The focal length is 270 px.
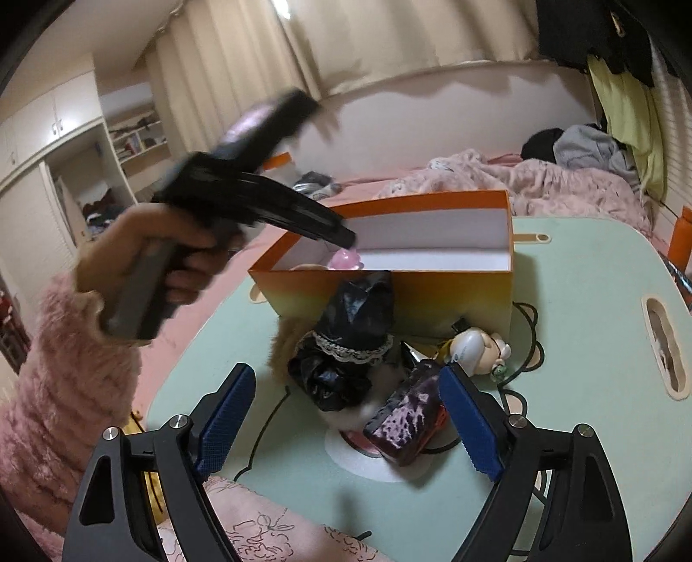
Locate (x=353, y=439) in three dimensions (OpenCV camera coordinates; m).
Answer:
(0.005, 0.098, 0.162)

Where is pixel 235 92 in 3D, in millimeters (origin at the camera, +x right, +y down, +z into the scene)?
(-740, -1352, 1291)

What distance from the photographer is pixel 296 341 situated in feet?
0.65

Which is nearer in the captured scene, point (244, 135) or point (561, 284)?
point (244, 135)

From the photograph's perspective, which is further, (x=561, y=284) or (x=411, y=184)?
(x=411, y=184)

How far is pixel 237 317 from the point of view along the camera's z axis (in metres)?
0.34

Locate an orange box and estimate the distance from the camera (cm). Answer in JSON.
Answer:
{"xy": [433, 294], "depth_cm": 16.7}

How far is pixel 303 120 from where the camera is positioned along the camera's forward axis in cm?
15.6

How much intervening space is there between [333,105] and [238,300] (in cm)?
140.9

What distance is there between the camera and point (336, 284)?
20.2cm

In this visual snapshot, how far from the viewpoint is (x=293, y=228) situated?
0.574ft

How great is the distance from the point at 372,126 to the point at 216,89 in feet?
3.92

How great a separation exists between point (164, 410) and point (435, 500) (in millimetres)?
296

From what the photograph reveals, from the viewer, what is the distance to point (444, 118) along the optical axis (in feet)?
3.51

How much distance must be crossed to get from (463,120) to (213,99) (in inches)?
66.05

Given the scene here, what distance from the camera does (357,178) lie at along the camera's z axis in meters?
1.51

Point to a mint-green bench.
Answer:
(584,277)

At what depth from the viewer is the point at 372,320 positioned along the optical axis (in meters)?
0.14
